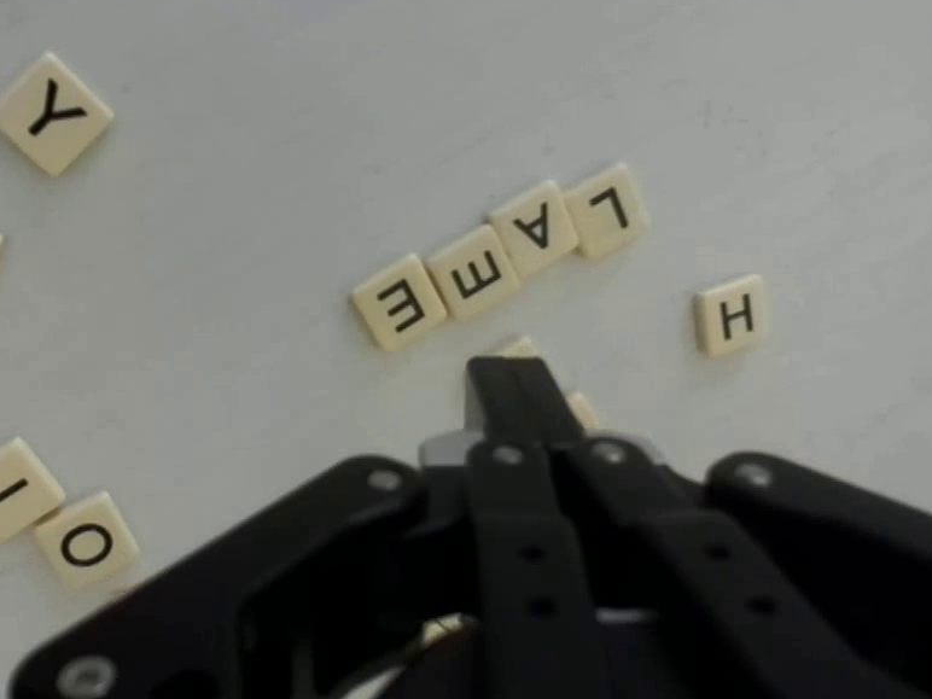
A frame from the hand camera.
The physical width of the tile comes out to 0.7in.
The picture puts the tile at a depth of 8.6in.
